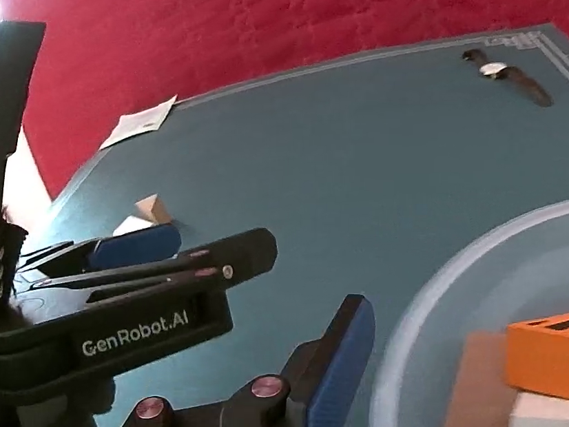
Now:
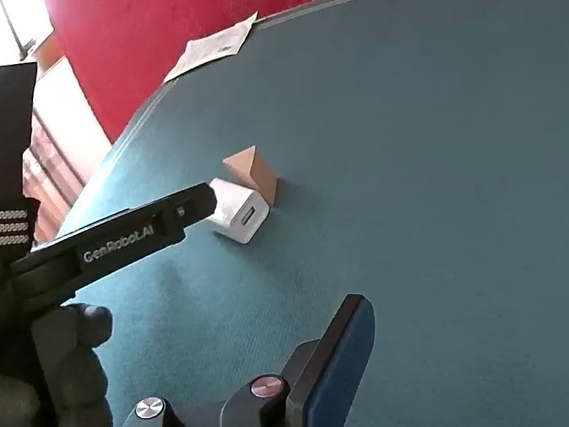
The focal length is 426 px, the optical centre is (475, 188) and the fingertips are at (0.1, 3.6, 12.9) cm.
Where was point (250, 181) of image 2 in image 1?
[151, 217]
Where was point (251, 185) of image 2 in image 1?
[151, 220]
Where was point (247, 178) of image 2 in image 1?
[149, 215]
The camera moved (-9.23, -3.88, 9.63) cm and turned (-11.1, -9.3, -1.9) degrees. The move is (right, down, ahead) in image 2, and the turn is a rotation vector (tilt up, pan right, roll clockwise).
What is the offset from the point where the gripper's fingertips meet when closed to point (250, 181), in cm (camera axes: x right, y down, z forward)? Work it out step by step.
In image 1: (151, 217)
Lens distortion: too large to triangulate
Depth ≈ 22.7 cm
Right of the camera ≈ -13.4 cm
Down from the camera ≈ -0.4 cm
From the fingertips = (right, down, depth) - fingertips = (-13.4, -0.4, 22.7) - (0.1, 3.6, 12.9) = (-13.5, -4.0, 9.8) cm
Between the fingers? no
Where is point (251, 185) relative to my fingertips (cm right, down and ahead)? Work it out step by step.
In image 1: (151, 220)
Lens distortion: too large to triangulate
Depth ≈ 22.9 cm
Right of the camera ≈ -13.4 cm
Down from the camera ≈ -0.2 cm
From the fingertips = (right, down, depth) - fingertips = (-13.4, -0.2, 22.9) - (0.1, 3.6, 12.9) = (-13.5, -3.8, 10.0) cm
Between the fingers? no
